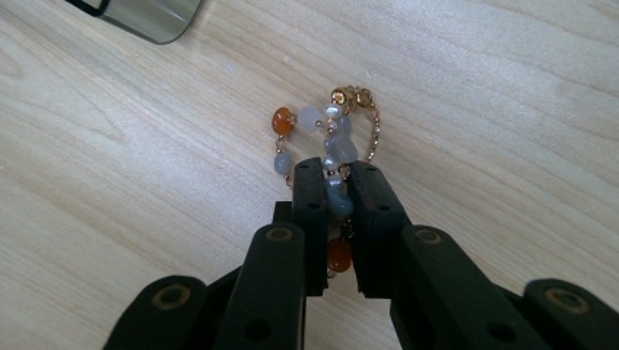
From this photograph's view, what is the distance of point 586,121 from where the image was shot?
0.119 meters

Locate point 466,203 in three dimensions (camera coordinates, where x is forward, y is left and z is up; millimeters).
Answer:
(127, -63, -12)

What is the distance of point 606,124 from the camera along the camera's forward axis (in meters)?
0.119

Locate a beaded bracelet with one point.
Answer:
(327, 149)

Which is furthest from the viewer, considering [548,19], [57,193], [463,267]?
[57,193]

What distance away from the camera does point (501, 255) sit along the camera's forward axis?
0.423 feet

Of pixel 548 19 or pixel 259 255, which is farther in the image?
pixel 548 19

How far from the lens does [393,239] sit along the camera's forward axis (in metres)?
0.077

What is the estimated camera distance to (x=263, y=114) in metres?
0.126

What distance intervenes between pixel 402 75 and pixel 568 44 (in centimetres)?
6.1

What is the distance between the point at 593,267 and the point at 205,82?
173 mm

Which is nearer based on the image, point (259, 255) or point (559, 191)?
point (259, 255)

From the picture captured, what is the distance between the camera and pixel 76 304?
5.60 inches

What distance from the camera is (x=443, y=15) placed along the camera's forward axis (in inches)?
4.60

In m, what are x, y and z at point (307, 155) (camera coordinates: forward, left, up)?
(0.127, 0.001, 0.008)

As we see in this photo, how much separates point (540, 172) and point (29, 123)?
208 millimetres

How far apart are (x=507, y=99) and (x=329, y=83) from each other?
2.68 inches

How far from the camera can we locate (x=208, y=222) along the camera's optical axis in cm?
13.3
